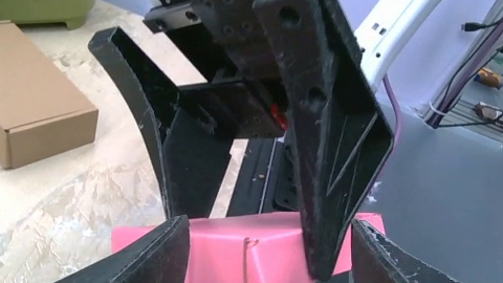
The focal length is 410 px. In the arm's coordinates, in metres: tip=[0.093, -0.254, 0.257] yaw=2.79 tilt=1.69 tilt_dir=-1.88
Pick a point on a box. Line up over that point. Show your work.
Box: at (243, 260)
Going straight down, the gripper lands at: (263, 233)
Offset right in the picture ≈ -0.006 m
Offset up in the picture ≈ -0.012 m
Picture right, in the arm's axes = (cos(yaw), sin(yaw)) = (cos(2.79), sin(2.79)) = (-0.939, 0.344)
Picture up, in the arm's axes = (-sin(yaw), cos(yaw)) = (-0.344, -0.939)
Move = offset right × picture right + offset up × picture up = -0.006 × (-0.939, 0.344) + (-0.012) × (-0.344, -0.939) = (0.010, 0.009) m
Goal = tip + move = (0.093, -0.254) + (0.010, 0.009) = (0.103, -0.245) m
Distance to move = √(0.010² + 0.009²) = 0.013 m
Lined up before moving (within 0.02 m)? 0.013 < 0.02, so yes
